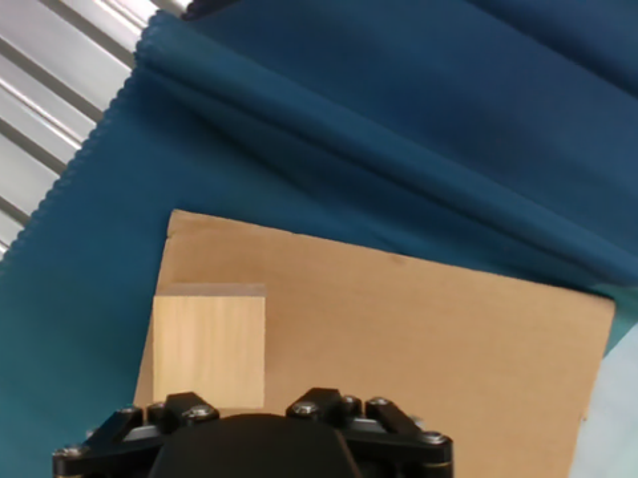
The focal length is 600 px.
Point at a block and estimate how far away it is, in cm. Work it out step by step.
Location: (208, 324)
Edge pixels: (153, 346), (263, 346)
Apparent size = 263 - 153 = 110 px
True size: about 5.8 cm
Depth = focal length * true size / apparent size = 600 * 5.8 / 110 = 31.6 cm
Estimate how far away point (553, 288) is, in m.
0.38
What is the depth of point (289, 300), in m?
0.38
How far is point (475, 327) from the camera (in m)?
0.38
